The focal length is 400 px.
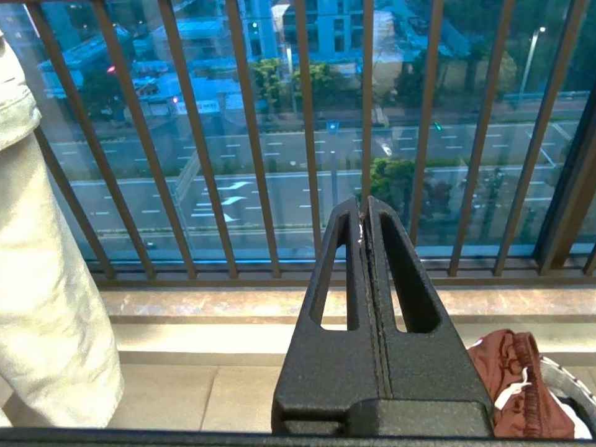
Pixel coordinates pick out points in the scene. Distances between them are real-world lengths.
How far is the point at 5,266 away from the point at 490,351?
33.47 inches

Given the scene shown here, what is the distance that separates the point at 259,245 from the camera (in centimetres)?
118.2

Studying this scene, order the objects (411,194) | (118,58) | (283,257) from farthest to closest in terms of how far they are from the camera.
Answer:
(283,257)
(411,194)
(118,58)

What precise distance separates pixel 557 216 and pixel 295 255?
0.722 m

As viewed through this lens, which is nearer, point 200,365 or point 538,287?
point 538,287

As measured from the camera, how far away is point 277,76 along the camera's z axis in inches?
33.08

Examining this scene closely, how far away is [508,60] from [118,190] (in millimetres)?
958

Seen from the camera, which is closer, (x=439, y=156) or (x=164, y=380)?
(x=439, y=156)

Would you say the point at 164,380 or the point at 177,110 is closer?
the point at 177,110

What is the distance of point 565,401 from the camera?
2.774ft

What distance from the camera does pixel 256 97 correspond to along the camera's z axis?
875mm

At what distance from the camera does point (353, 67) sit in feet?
2.679

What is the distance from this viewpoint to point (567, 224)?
1008 millimetres

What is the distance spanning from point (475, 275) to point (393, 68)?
2.105 ft

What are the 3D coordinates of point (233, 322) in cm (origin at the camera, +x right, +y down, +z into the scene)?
(-18.9, 28.5, 117.6)

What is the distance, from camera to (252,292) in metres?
1.212

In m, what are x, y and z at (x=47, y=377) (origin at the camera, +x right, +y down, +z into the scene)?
(-0.412, 0.253, 0.685)

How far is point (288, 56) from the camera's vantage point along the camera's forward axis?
31.94 inches

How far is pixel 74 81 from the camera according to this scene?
2.907ft

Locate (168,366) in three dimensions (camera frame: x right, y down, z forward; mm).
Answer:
(-431, 475, 1362)

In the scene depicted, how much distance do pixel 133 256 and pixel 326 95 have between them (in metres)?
0.780

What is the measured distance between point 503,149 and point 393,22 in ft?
1.314

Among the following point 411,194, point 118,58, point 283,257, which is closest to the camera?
point 118,58
